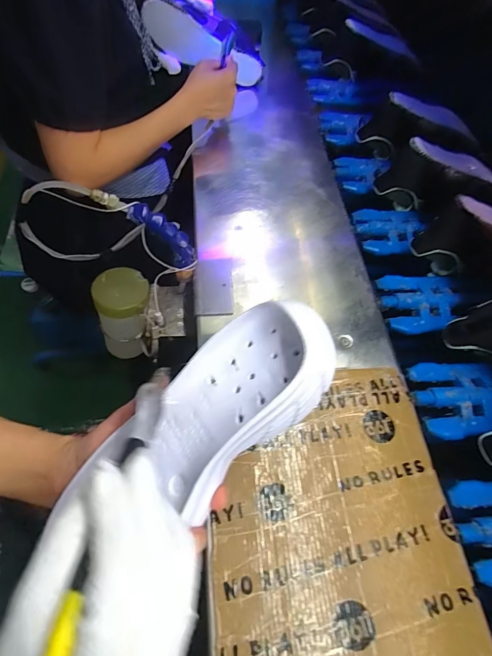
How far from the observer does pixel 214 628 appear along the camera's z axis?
0.323 m

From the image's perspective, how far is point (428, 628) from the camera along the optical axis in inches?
13.26

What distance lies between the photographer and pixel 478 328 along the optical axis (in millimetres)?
447

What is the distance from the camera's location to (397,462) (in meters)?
0.396

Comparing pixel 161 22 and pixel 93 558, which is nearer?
pixel 93 558

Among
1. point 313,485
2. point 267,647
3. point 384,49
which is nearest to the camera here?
point 267,647

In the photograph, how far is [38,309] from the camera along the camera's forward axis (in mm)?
960

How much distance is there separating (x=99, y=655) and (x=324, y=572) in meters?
0.241

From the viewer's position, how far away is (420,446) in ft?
1.327

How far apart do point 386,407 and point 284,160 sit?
0.431 meters

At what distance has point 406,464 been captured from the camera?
39.6 cm

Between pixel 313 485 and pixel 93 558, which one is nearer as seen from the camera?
pixel 93 558

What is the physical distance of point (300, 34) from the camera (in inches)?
35.71

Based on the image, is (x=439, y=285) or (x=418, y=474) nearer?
(x=418, y=474)

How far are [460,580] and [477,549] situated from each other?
71mm

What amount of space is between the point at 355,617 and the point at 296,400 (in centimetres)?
22.2

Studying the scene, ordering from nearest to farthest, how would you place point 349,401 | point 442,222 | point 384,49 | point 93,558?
point 93,558
point 349,401
point 442,222
point 384,49

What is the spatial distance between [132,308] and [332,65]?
2.423 ft

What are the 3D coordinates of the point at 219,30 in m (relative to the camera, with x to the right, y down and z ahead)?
(-0.047, -0.541, 0.626)

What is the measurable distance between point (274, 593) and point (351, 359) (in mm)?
242

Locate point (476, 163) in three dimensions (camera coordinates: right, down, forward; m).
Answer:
(0.384, -0.278, 0.613)

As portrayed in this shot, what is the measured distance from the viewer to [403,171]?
1.890ft

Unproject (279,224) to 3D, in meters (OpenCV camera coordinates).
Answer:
(0.049, -0.156, 0.542)
